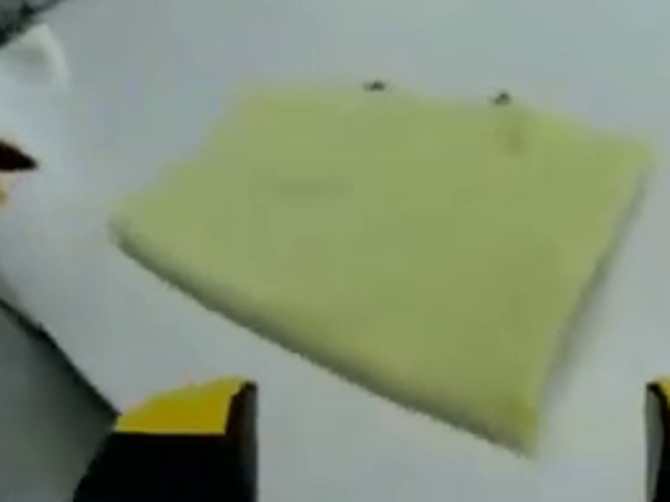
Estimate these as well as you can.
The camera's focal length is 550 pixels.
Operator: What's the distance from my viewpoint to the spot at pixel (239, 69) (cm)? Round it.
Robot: 61 cm
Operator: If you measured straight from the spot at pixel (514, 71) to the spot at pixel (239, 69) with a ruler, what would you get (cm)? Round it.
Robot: 33 cm
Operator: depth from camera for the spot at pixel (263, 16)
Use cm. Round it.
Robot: 72 cm
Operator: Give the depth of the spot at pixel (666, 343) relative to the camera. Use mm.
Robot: 222 mm
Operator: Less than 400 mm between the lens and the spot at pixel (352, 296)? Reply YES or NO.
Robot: YES
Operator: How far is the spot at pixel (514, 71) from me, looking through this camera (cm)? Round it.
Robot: 41 cm
